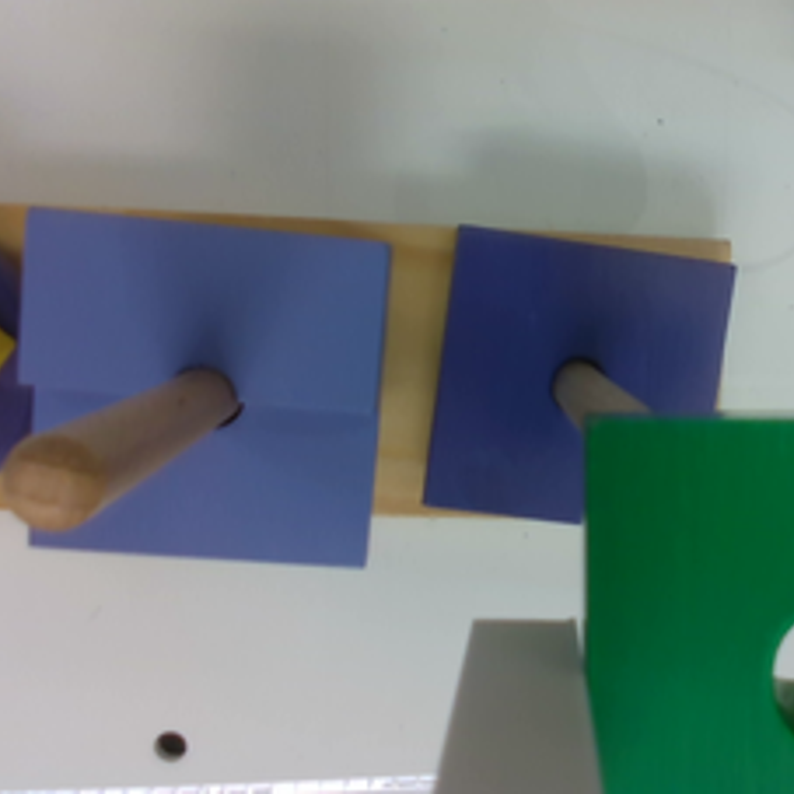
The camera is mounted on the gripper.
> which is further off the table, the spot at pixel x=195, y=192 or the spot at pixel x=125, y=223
the spot at pixel x=125, y=223
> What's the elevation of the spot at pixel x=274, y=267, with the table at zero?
about 3.5 inches
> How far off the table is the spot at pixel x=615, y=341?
about 1.5 inches
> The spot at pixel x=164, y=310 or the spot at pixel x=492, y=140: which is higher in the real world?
the spot at pixel x=164, y=310
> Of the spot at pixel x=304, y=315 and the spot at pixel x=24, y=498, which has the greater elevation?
the spot at pixel x=24, y=498
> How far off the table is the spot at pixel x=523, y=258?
about 1.5 inches
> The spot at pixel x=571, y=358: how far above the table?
about 1.5 inches
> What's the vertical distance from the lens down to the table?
about 13.1 inches
